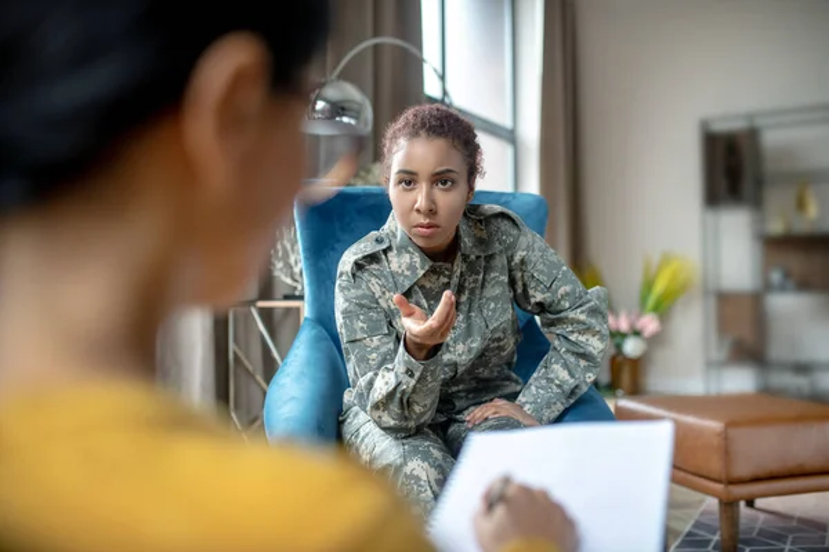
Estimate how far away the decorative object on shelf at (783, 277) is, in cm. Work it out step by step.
Edge pixels: (767, 283), (795, 283)
Real size ≈ 16.4 cm
Size in pixels = 795 − 767 = 28 px
Focal length ≈ 730 px
Depth = focal length × real size / size in pixels = 730 × 16.4 / 28 = 427.6 cm
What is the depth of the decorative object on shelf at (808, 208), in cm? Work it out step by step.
Edge pixels: (803, 181), (808, 230)
Real size ≈ 28.5 cm
Size in pixels = √((808 − 803)² + (230 − 181)²) = 49 px
Depth = focal length × real size / size in pixels = 730 × 28.5 / 49 = 424.6 cm
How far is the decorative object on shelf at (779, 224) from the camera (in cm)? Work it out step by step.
Edge pixels: (764, 224), (790, 224)
Real size ≈ 14.9 cm
Size in pixels = 790 − 764 = 26 px
Depth = focal length × real size / size in pixels = 730 × 14.9 / 26 = 418.3 cm
